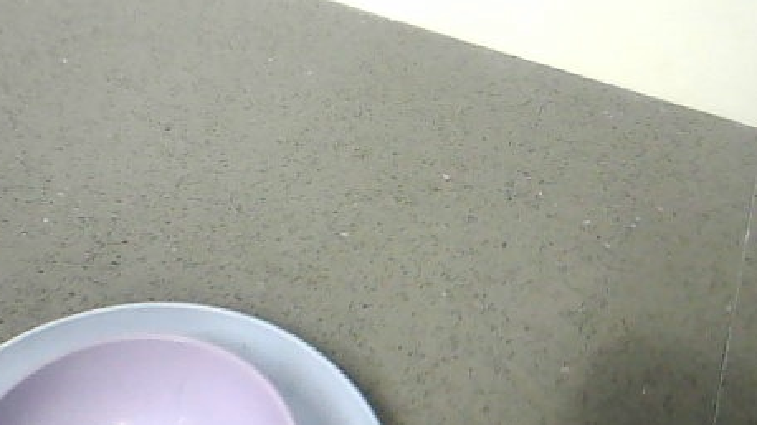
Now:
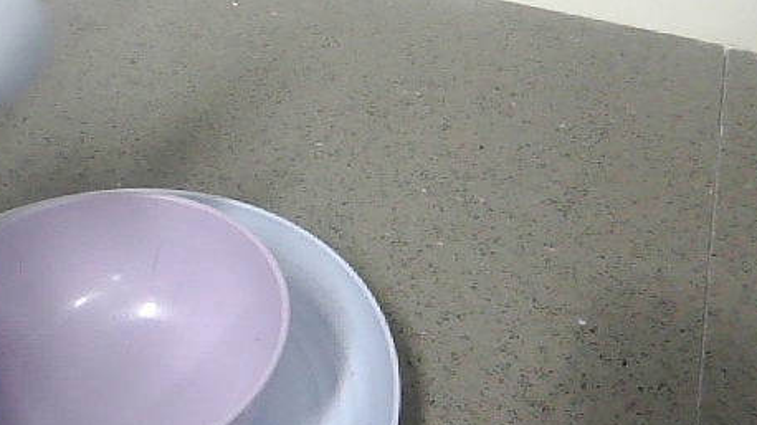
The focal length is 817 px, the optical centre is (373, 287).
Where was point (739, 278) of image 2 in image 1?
[746, 413]
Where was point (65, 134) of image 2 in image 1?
[99, 213]
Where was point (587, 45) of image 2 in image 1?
[621, 123]
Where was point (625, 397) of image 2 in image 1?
out of view
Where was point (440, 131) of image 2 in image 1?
[465, 223]
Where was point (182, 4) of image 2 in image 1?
[218, 57]
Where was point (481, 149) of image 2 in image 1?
[504, 247]
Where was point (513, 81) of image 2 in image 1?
[542, 165]
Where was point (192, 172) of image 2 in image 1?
[220, 264]
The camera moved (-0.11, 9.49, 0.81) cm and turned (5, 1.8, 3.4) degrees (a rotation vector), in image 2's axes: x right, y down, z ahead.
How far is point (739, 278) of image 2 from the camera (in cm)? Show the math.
Same point in image 1: (746, 413)
Lens distortion: small
Corrected for the turn = (746, 413) rotated by (-5, -1.8, -3.4) degrees = (730, 463)
Parallax in y = 463 − 278 = 185 px
Pixels from centre = 463 − 287 = 176 px
Depth = (focal length × move down − pixels from centre × move ahead) / parallax = (817 × 9.49 − 176 × 0.81) / 185 = (7753.33 − 142.56) / 185 = 7610.77 / 185 = 41.1 cm
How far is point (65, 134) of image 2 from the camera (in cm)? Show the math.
Same point in image 1: (99, 213)
Lens distortion: small
Corrected for the turn = (99, 213) rotated by (-5, -1.8, -3.4) degrees = (69, 301)
Parallax in y = 301 − 134 = 167 px
Pixels from centre = 301 − 287 = 14 px
Depth = (focal length × move down − pixels from centre × move ahead) / parallax = (817 × 9.49 − 14 × 0.81) / 167 = (7753.33 − 11.34) / 167 = 7741.99 / 167 = 46.4 cm
